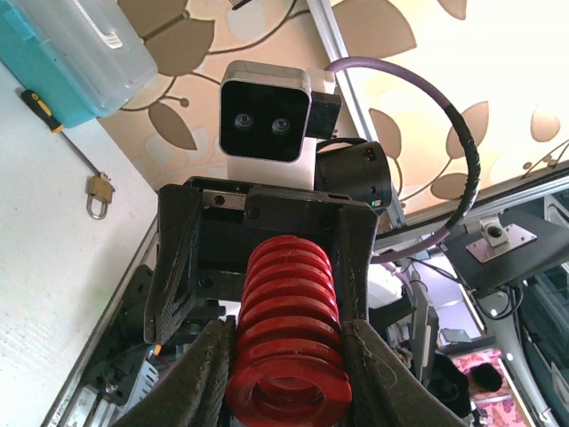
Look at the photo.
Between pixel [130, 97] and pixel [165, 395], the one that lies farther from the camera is pixel [130, 97].
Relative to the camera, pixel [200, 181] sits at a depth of 18 centimetres.
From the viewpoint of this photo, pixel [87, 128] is 56 centimetres away.
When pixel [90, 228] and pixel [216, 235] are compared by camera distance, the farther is pixel [90, 228].
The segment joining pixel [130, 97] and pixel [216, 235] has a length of 42 centimetres.
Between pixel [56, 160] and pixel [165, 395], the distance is 54 centimetres.
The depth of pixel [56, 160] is 48 centimetres.
